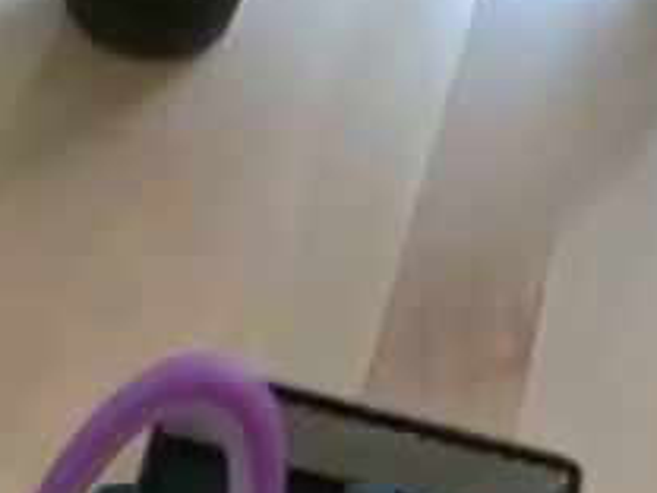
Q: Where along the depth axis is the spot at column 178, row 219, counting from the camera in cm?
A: 33.6 cm
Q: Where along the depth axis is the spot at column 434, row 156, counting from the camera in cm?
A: 37.8 cm
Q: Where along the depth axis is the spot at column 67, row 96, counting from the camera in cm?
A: 35.7 cm
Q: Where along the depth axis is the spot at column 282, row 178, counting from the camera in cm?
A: 35.6 cm
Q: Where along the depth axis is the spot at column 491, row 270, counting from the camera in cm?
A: 35.4 cm
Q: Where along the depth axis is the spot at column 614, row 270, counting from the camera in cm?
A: 36.5 cm
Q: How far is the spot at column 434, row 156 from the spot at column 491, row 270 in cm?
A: 4.9 cm
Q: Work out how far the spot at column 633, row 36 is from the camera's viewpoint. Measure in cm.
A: 43.6 cm
